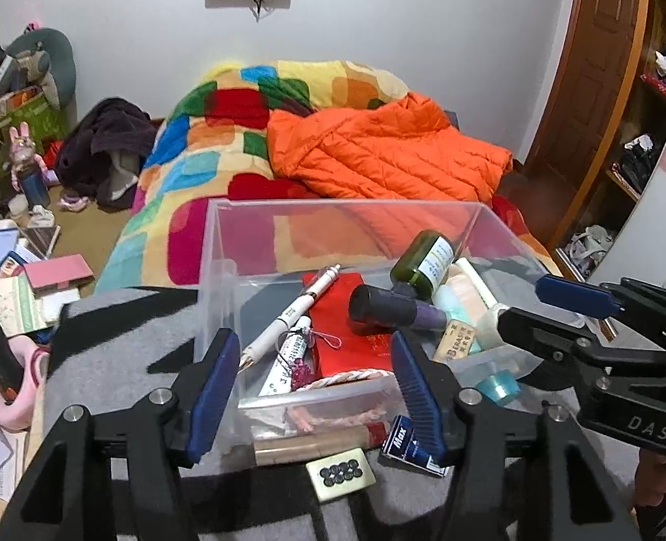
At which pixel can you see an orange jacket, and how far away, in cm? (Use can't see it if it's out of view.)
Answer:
<383, 149>, 54.2 centimeters
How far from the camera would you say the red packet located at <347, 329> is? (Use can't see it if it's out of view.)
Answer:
22.3 centimeters.
